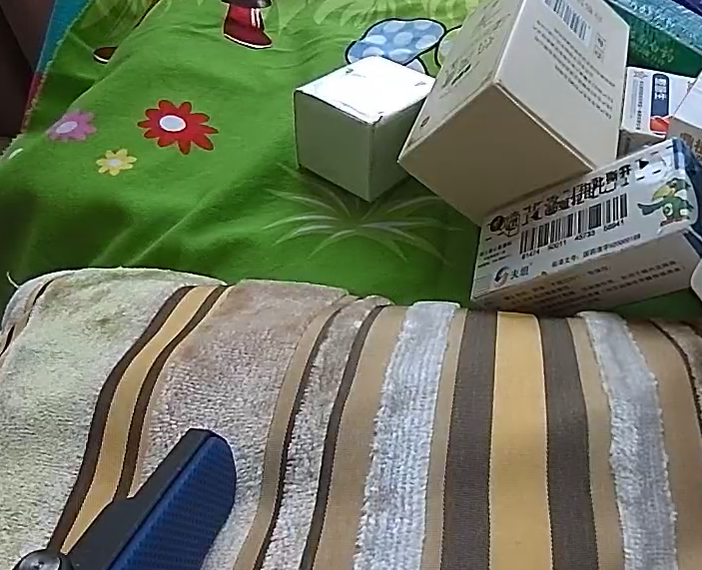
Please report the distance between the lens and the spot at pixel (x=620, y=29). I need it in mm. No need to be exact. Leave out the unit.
213

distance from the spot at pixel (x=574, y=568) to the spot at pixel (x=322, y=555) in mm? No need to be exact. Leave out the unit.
40

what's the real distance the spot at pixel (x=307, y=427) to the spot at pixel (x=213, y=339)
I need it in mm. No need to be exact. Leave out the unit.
40

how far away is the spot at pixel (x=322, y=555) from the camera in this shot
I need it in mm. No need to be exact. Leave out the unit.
94

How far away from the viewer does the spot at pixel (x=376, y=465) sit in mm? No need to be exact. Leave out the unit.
104

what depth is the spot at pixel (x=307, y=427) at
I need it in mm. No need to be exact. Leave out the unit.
116

